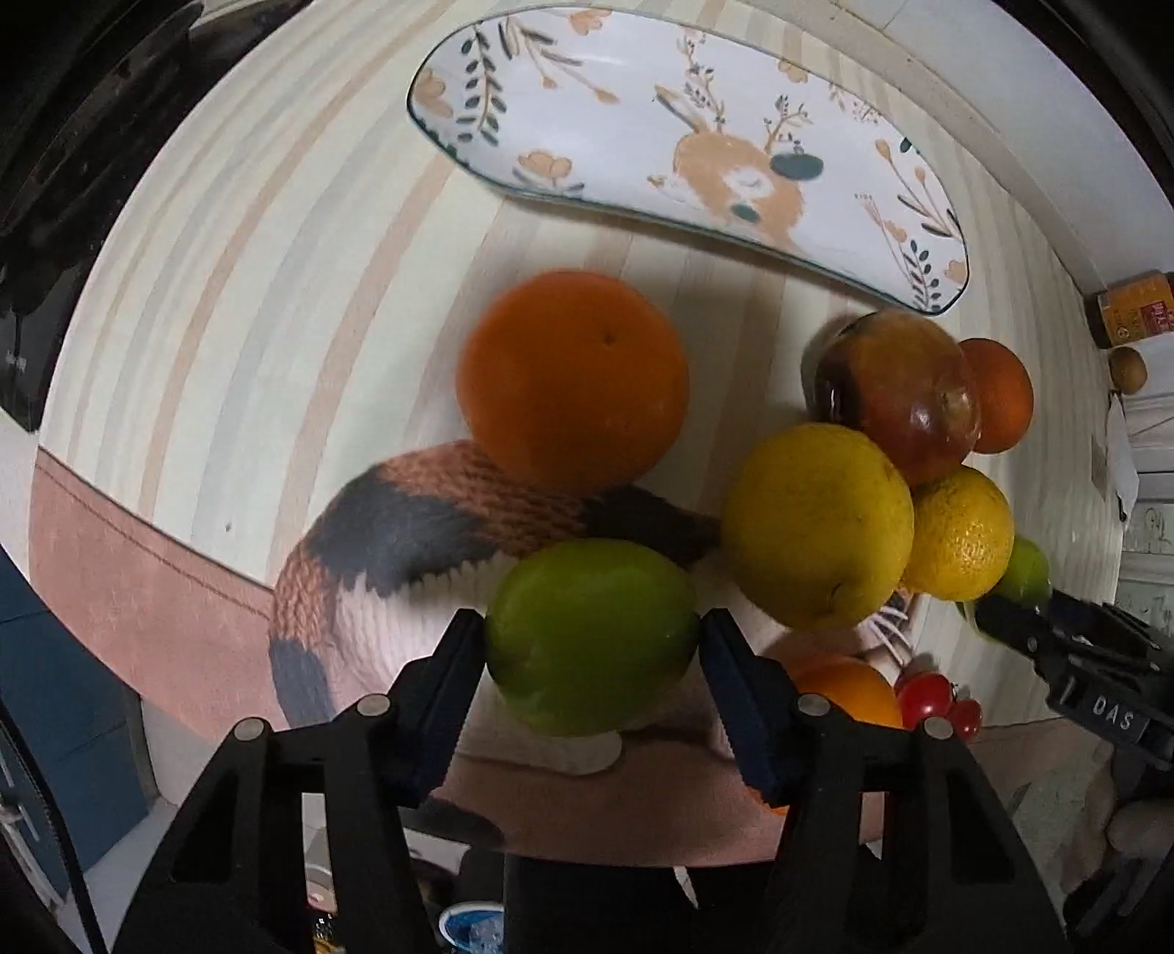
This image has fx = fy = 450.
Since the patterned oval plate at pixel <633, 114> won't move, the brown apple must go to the left in the image to meet it.
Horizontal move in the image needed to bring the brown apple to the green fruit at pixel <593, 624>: left.
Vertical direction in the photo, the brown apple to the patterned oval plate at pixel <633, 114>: up.
